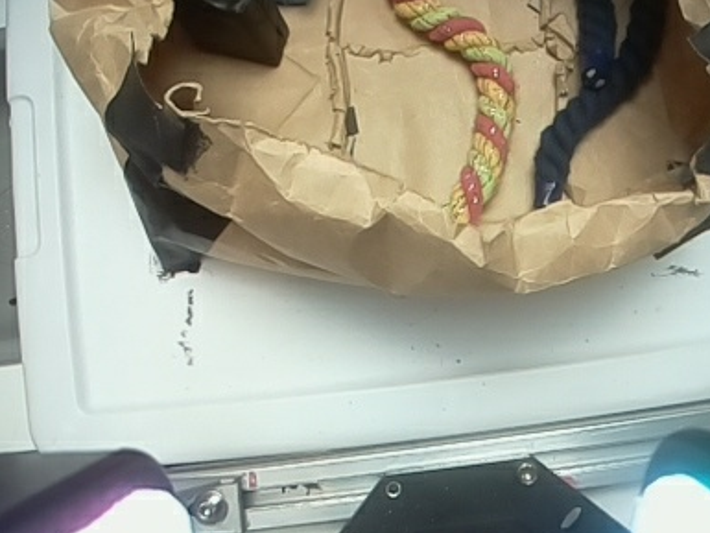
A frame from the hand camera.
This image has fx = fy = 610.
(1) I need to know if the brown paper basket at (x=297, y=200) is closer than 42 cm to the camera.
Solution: yes
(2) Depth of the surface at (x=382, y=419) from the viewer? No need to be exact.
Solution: about 29 cm
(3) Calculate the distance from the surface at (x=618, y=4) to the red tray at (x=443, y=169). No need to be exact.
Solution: no red tray visible
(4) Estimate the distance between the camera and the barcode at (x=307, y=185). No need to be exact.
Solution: not in frame
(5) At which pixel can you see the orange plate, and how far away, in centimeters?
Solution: no orange plate in this image
